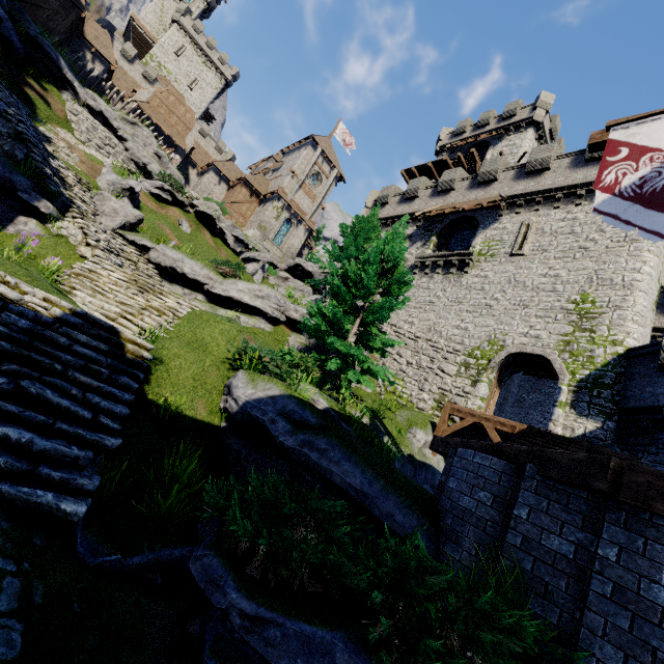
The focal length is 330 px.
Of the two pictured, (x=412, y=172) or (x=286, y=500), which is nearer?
(x=286, y=500)

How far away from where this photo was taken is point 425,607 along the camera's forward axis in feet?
10.7

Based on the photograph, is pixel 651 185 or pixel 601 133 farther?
pixel 601 133

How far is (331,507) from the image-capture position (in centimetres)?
456

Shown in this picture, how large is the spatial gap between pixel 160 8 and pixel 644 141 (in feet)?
245

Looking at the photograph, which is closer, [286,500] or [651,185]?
[286,500]

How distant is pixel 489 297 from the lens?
18.4 metres

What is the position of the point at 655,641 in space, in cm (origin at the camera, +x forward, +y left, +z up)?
(326, -317, -304)

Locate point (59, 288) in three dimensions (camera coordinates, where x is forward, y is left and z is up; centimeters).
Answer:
(928, 761, 120)

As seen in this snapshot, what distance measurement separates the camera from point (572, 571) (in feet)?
13.3

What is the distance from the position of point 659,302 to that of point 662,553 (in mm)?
19424

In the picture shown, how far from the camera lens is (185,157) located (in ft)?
128

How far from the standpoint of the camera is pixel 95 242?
12.8 m

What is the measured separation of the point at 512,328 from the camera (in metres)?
16.7

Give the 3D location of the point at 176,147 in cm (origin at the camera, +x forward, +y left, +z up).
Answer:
(3644, 1702, 2021)

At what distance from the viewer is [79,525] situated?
13.3 ft

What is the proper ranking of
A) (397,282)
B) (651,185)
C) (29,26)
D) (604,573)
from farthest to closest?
(29,26)
(397,282)
(651,185)
(604,573)

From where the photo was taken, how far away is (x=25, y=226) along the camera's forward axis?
38.8 feet

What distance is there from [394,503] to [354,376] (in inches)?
185

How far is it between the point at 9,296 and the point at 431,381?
53.3 feet

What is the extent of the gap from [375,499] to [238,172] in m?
44.8

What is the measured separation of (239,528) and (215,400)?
524 cm

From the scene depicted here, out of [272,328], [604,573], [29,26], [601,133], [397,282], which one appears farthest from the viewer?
[29,26]
